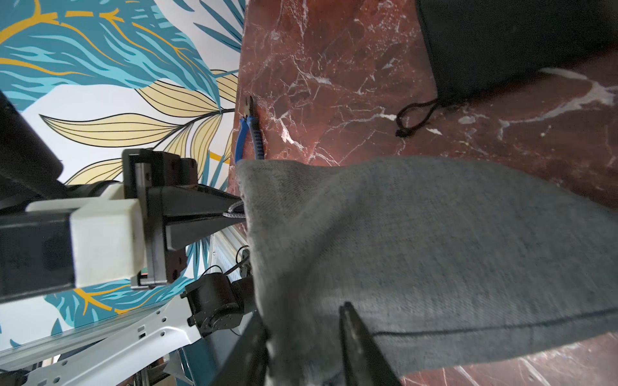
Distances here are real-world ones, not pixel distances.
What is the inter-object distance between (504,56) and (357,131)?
150mm

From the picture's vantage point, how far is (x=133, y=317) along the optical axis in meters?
0.60

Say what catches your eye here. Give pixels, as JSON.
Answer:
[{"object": "pouch cloth", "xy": [435, 251]}]

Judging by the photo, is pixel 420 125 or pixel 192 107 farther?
pixel 192 107

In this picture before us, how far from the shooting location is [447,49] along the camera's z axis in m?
0.20

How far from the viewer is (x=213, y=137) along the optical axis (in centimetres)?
60.8

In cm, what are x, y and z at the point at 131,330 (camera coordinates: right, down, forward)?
(-25.3, 19.3, 31.9)

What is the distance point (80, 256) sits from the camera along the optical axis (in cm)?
8.9

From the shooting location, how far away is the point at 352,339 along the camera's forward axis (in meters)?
0.07

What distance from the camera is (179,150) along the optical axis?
0.56 m

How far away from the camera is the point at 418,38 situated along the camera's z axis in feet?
0.76

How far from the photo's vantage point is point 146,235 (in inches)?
6.31

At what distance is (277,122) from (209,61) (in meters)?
0.28

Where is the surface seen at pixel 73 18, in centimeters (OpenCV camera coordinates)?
(-40.7, -28.3, 38.2)

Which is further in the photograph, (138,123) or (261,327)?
(138,123)

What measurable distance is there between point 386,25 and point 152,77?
1.604ft

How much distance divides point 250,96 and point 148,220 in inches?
14.40

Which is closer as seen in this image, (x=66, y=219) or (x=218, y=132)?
(x=66, y=219)
